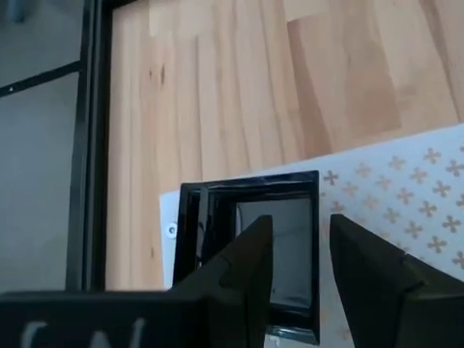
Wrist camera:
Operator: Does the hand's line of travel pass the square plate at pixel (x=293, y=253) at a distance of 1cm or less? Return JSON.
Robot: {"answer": false}
